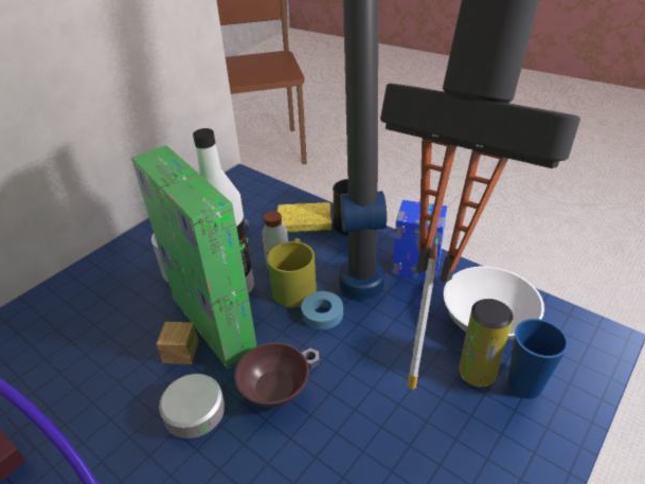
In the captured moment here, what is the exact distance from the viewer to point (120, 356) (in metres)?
0.823

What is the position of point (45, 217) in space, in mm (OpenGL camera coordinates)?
(-492, 43, -928)

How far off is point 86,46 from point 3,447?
622 millimetres

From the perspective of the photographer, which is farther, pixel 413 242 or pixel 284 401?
pixel 413 242

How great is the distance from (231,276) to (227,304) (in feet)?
0.150

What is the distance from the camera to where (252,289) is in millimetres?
928

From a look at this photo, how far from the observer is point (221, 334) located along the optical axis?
0.748 meters

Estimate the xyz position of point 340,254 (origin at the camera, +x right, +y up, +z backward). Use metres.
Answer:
(0.034, -0.024, -0.993)

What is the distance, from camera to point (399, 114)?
0.393 metres

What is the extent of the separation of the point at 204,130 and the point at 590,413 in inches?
26.09

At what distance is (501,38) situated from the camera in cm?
34.1

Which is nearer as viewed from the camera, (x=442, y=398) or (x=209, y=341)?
(x=442, y=398)

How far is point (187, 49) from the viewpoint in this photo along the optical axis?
1033 mm

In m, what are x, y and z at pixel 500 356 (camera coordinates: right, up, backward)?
(0.241, -0.155, -0.719)

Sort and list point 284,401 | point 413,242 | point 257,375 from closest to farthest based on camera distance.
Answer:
point 284,401
point 257,375
point 413,242

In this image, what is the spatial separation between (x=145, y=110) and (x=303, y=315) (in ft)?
1.665

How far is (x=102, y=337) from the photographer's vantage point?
0.854 meters

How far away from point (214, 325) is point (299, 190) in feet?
1.611

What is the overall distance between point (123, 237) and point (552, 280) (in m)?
1.614

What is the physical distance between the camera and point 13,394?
559 mm

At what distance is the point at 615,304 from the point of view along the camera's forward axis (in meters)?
1.920

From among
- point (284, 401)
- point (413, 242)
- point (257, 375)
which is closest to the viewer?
point (284, 401)
